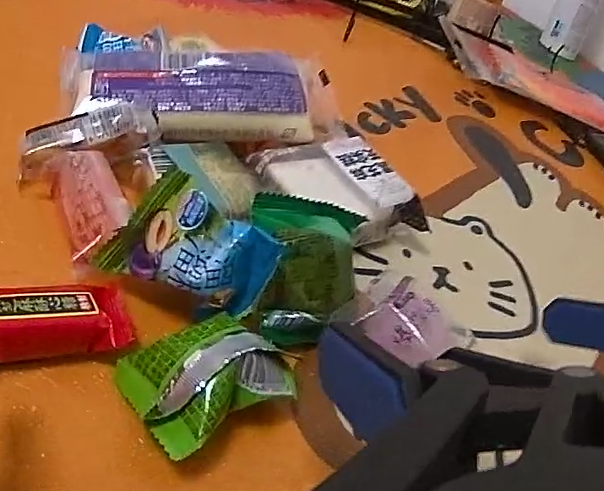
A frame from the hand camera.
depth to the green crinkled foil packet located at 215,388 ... 7.3 inches
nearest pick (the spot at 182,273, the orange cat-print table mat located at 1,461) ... The orange cat-print table mat located at 1,461
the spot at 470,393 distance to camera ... 3.8 inches
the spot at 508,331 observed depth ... 11.9 inches
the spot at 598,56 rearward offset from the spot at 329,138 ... 21.3 inches
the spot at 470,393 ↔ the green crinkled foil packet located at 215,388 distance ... 4.1 inches
